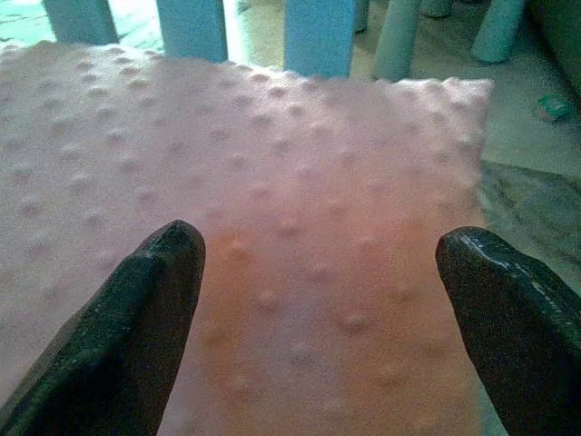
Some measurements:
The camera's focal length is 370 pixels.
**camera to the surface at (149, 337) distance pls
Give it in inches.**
2.6

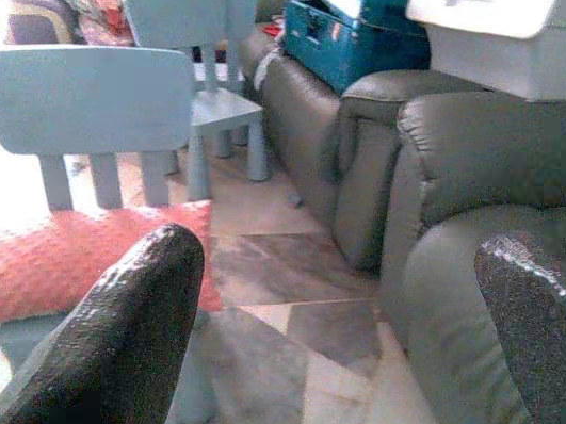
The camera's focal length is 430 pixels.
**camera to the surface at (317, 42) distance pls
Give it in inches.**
50.2

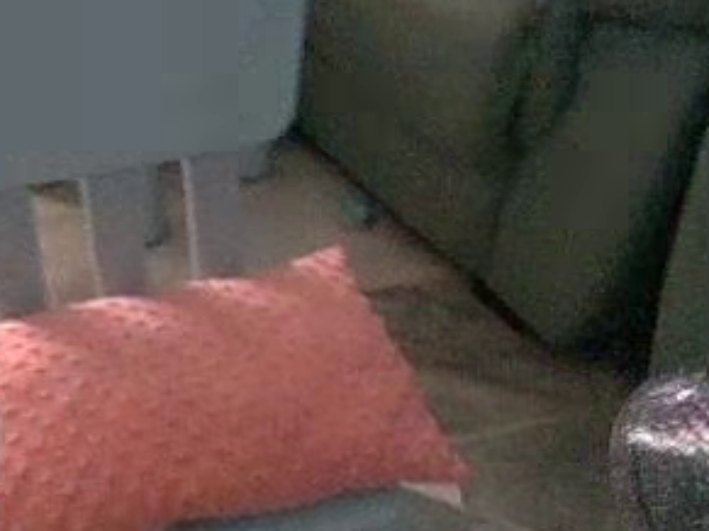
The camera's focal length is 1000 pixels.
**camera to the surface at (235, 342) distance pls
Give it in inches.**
31.0

